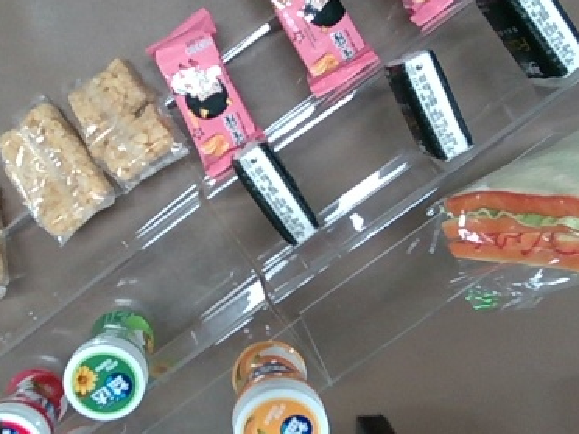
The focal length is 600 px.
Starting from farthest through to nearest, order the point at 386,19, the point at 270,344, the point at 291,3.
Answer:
the point at 386,19 → the point at 291,3 → the point at 270,344

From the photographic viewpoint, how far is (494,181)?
15.12 inches

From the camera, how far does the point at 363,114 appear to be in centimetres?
55.0

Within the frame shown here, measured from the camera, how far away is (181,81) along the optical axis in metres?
0.468

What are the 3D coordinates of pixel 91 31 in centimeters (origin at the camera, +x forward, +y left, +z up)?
(51.4, 17.5, 16.4)

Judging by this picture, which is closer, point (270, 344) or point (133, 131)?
point (270, 344)

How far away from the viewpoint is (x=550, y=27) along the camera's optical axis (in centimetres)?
40.9

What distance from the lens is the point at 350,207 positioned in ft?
1.843

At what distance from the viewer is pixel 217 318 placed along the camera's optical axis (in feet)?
1.855

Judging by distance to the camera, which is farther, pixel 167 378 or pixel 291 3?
pixel 167 378

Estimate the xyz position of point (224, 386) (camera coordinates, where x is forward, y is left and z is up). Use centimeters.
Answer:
(57.6, 6.3, -16.4)

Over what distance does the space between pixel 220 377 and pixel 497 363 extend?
267 mm

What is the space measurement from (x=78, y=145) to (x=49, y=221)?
70 mm

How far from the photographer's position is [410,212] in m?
0.568

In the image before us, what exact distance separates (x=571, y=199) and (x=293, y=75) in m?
0.283

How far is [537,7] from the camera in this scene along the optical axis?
40.7 cm

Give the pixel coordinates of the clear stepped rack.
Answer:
(341, 248)

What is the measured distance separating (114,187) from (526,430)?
462mm
